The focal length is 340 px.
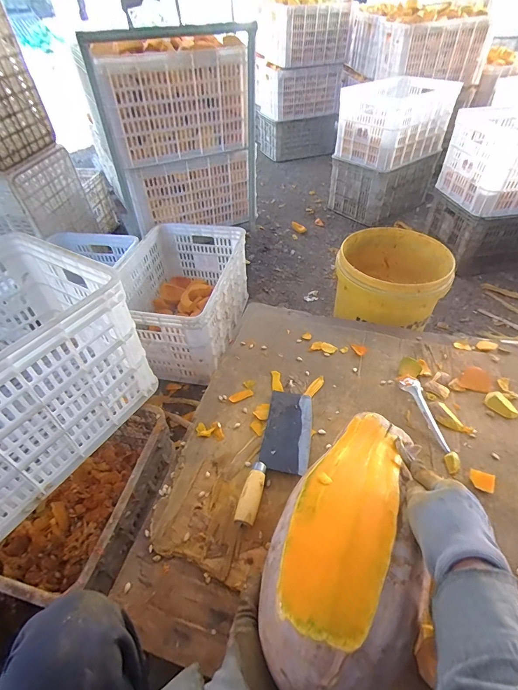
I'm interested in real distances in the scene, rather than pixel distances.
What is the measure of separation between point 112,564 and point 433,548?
51.8 cm

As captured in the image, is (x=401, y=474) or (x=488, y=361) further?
(x=488, y=361)

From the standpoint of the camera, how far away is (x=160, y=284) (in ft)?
5.185

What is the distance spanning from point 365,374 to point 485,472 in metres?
0.262

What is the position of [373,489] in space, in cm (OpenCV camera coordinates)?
(13.6, 17.2, 40.5)

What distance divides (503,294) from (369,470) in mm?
1369

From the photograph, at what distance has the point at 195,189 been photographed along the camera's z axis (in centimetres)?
148.2

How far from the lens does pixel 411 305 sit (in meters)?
0.877

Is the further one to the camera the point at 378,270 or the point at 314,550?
the point at 378,270

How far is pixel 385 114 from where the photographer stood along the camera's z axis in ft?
4.990

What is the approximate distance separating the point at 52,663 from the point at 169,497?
0.269 metres

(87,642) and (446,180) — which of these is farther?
(446,180)

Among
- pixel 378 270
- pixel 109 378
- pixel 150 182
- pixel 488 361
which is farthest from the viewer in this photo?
pixel 150 182

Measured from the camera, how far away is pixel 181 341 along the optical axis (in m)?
1.020

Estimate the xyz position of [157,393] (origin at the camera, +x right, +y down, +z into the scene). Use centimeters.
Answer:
(-33.9, 16.1, 113.6)

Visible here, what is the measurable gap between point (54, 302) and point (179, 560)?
26.37 inches

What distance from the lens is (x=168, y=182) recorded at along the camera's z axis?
1449 millimetres

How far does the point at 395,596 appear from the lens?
13.06 inches

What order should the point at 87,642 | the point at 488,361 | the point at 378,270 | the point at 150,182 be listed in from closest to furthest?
the point at 87,642
the point at 488,361
the point at 378,270
the point at 150,182

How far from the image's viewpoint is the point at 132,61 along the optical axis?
1.131 metres

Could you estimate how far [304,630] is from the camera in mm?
309

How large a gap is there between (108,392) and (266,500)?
0.352 m

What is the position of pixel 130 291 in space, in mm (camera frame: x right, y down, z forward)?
(-463, -194, 1226)
